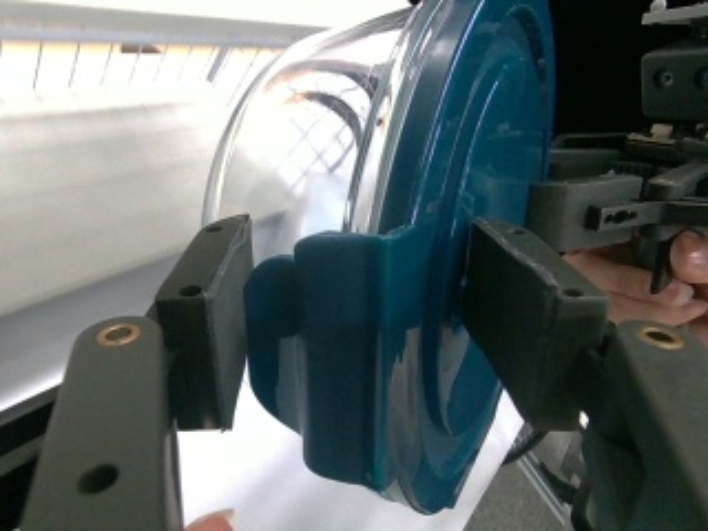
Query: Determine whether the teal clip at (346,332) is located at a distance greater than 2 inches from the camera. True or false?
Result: True.
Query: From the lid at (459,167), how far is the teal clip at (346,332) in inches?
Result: 1.7
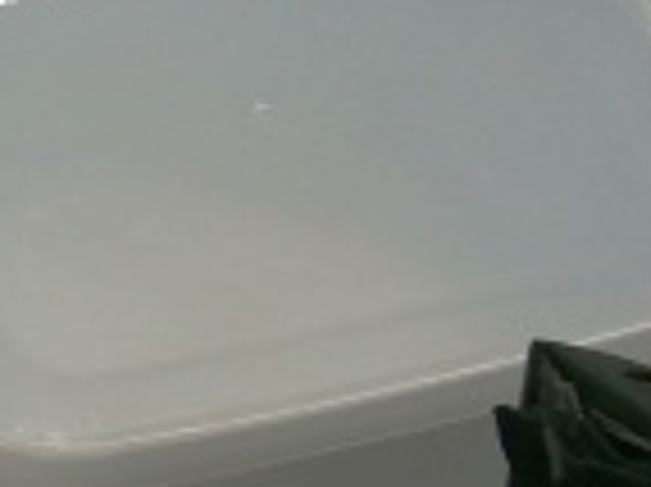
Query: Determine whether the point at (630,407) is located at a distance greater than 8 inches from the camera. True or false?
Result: False.
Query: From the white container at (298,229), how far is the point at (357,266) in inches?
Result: 0.4
